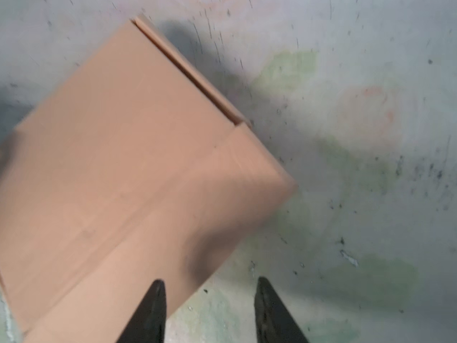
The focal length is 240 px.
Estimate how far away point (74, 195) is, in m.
0.135
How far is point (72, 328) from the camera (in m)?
0.120
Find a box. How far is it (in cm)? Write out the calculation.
Location: (135, 179)
Edges: (7, 301), (224, 97)
Size in pixels = √((224 - 7)² + (301 - 97)²) = 298 px
Real size ≈ 15.4 cm
Distance = focal length · real size / size in pixels = 240 · 15.4 / 298 = 12.4 cm
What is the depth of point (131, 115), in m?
0.138
